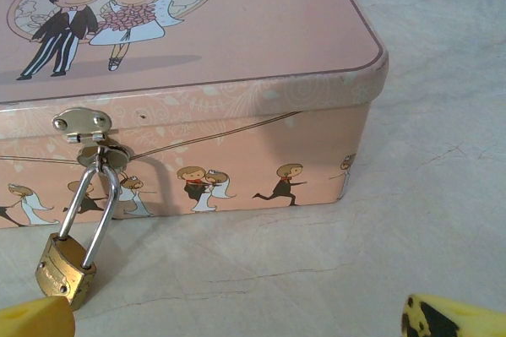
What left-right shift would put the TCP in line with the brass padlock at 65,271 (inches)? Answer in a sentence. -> To line the gripper up with the brass padlock at 65,271, it needs to move 3.1in left.
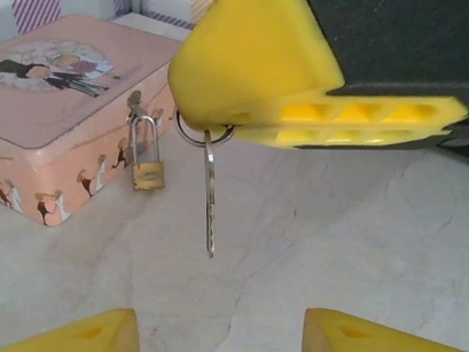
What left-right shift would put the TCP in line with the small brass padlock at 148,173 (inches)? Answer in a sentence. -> To line the gripper up with the small brass padlock at 148,173, it needs to move 2.6in left.
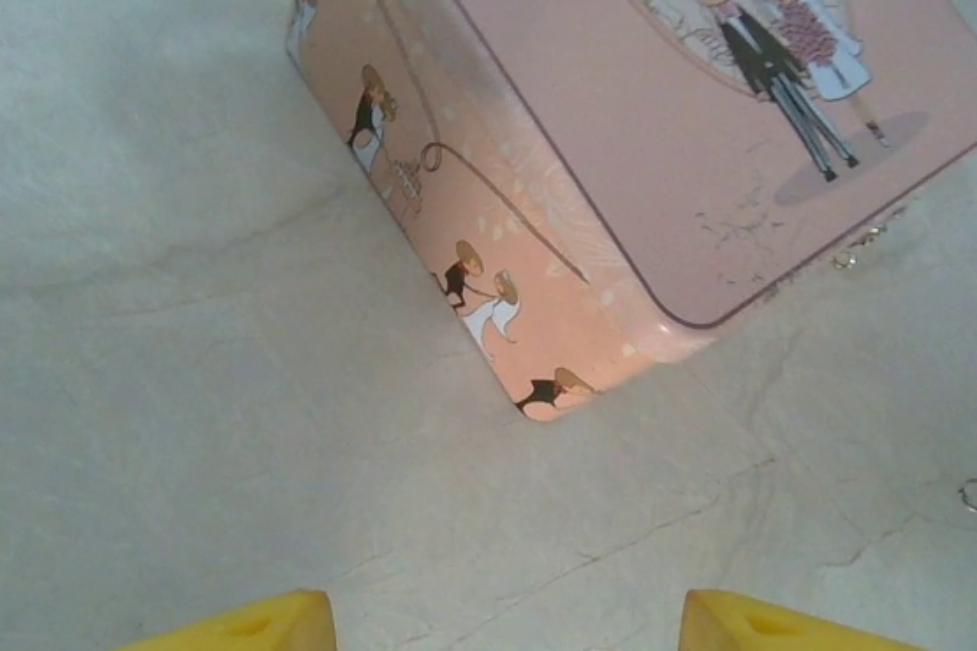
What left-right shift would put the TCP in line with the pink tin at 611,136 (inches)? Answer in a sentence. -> To line the gripper up with the pink tin at 611,136, it needs to move 1.1in right.
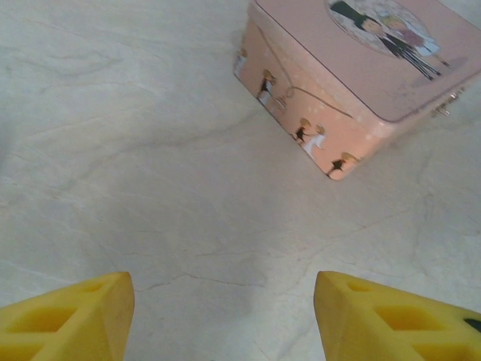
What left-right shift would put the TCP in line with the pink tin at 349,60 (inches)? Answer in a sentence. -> To line the gripper up with the pink tin at 349,60, it needs to move 4.3in right.
